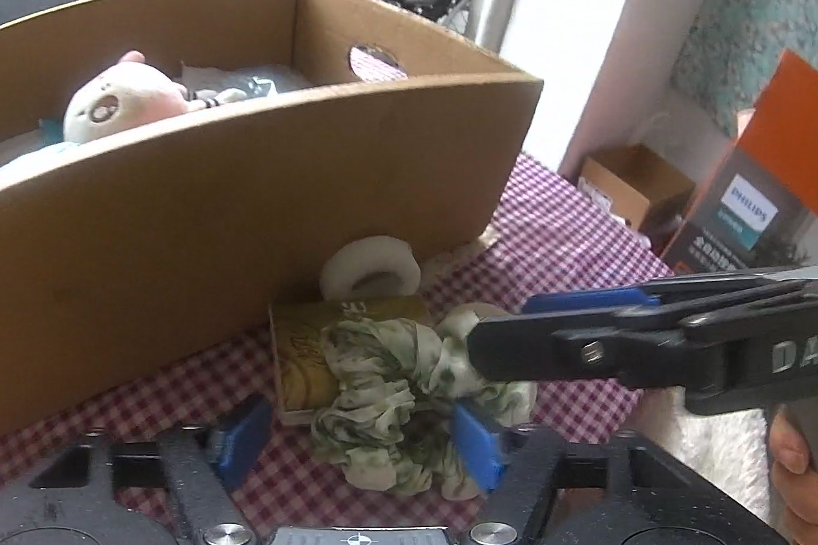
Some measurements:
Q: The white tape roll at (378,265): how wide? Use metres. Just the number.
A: 0.028
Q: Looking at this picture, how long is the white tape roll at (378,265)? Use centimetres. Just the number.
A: 4.6
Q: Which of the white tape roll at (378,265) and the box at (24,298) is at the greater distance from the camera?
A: white tape roll
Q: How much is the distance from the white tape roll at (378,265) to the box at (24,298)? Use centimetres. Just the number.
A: 14.7
